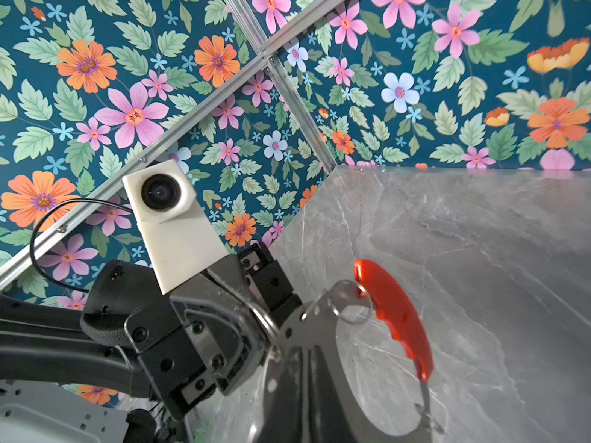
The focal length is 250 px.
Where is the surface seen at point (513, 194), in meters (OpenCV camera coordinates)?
(0.383, -0.046, 0.429)

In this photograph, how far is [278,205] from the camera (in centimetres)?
85.8

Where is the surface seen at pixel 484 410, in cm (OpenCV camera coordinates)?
(21.6, 20.2, 28.6)

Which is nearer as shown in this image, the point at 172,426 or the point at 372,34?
the point at 372,34

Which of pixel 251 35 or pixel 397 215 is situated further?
pixel 251 35

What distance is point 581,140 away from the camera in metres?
0.375

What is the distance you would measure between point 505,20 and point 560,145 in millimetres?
213

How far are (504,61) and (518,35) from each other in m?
0.036

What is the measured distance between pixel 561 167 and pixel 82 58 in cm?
95.1

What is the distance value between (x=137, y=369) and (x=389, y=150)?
0.669 m

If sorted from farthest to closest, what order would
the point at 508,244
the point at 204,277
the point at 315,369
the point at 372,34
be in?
1. the point at 372,34
2. the point at 508,244
3. the point at 204,277
4. the point at 315,369

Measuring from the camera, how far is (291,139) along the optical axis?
83.5cm

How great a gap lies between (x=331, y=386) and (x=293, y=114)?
828 mm

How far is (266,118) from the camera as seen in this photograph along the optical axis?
2.551 ft

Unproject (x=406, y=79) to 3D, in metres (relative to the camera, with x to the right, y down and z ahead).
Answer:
(0.231, -0.276, 0.508)

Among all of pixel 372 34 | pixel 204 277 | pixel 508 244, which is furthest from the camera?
pixel 372 34

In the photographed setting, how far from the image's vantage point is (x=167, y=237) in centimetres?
16.7

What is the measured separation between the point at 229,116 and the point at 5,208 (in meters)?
0.509

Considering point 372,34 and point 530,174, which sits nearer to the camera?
point 530,174

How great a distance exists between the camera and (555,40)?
1.062ft

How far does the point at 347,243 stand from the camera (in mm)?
589

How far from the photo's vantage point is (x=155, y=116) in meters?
0.627

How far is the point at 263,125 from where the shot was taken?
0.778 m
